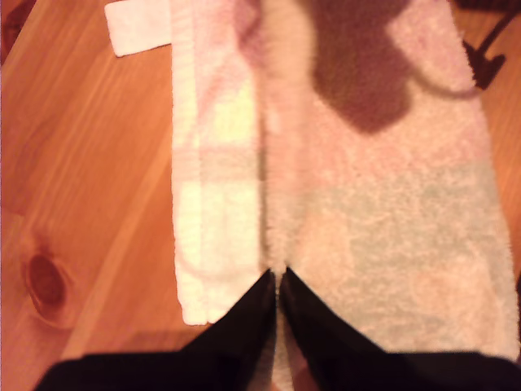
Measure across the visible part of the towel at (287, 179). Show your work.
Real span ≈ 14.3 cm
Endpoints: (172, 181), (494, 177)
Span in the image = √((494 − 172)² + (181 − 177)²) = 322 px
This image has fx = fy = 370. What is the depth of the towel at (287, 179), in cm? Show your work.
Distance = focal length × real span ÷ span in the image = 370 × 14.3 ÷ 322 = 16.4 cm
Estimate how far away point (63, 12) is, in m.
0.191
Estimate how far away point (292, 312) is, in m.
0.101
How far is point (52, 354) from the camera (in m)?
0.174
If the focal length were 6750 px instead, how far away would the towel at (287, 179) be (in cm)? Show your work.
Distance = focal length × real span ÷ span in the image = 6750 × 14.3 ÷ 322 = 299.8 cm
